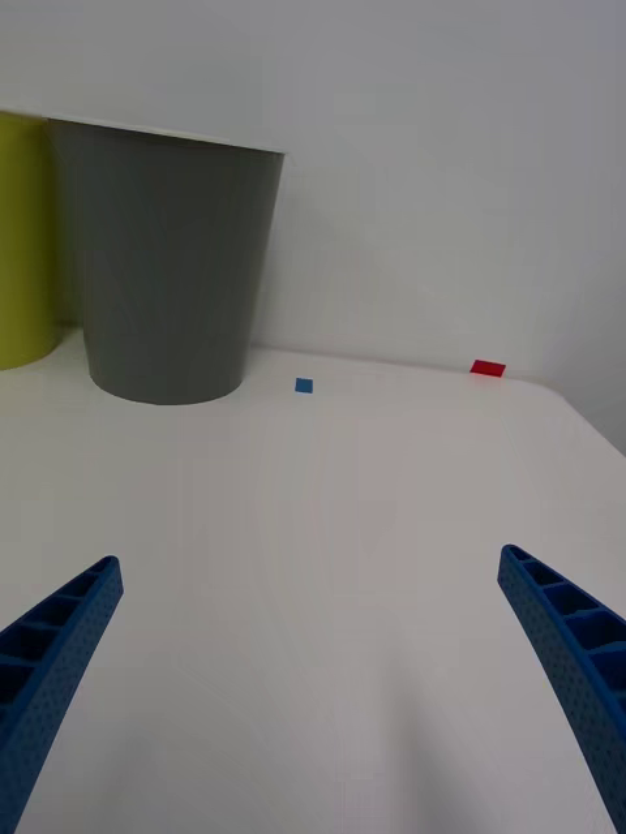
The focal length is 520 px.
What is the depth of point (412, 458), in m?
0.458
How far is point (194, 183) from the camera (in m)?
0.385
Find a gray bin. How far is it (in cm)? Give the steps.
Pixel: (168, 262)
Opposite edges: (128, 398), (167, 136)
Span in the image = sqrt((167 - 128)**2 + (398 - 136)**2) = 265 px
True span ~ 22.7 cm
Distance = focal length * true span / span in the image = 520 * 22.7 / 265 = 44.5 cm
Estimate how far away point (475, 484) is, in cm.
43.3
